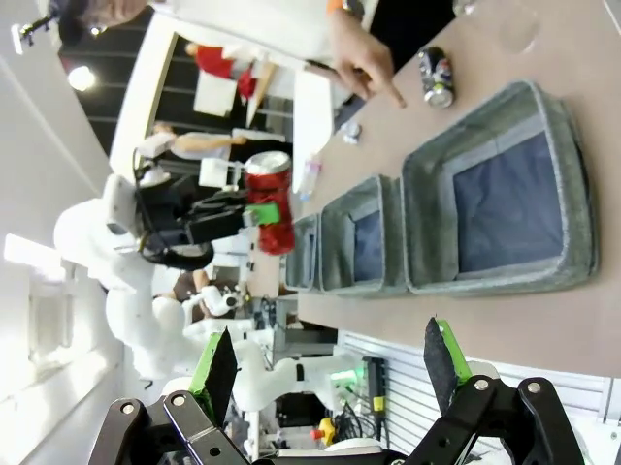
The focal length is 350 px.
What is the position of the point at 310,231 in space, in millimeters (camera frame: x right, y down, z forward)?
(3, -35, 1214)

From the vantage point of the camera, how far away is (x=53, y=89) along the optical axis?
7.252 ft

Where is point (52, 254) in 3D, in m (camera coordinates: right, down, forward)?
(-2.352, 0.121, 2.663)

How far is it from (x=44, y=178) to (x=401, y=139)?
2.979m

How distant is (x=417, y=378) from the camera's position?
795mm

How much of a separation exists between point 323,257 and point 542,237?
22.27 inches

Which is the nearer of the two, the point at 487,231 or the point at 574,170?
the point at 574,170

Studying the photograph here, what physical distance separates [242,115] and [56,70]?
11.755 ft

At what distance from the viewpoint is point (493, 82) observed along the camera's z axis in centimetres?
46.2

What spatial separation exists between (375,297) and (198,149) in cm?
302.7

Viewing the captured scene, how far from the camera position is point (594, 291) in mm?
295

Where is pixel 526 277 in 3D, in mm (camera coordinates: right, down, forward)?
(218, 37, 310)

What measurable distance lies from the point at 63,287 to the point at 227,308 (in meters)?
2.085

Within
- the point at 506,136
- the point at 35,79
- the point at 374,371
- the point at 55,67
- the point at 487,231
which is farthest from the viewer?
the point at 55,67

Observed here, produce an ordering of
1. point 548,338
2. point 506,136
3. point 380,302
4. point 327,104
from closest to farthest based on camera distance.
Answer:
1. point 548,338
2. point 506,136
3. point 380,302
4. point 327,104

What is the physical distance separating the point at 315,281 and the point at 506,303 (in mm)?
579

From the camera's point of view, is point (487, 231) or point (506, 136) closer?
point (506, 136)

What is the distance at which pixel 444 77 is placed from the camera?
54.9cm

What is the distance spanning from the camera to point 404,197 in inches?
21.55

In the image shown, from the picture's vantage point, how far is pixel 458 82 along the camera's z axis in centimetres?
54.3

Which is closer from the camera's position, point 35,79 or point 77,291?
point 35,79

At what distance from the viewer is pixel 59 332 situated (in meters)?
2.764

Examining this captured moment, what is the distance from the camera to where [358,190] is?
743mm
